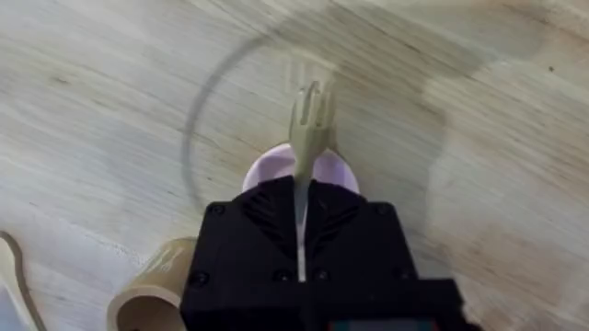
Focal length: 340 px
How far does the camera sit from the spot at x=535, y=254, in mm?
237 millimeters
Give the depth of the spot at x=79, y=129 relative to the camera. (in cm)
23.8 centimeters
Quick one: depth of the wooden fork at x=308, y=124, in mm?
190 millimeters
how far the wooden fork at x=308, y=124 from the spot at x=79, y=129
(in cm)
16.7 centimeters
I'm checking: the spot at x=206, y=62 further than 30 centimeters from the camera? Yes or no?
no
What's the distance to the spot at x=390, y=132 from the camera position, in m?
0.223 meters
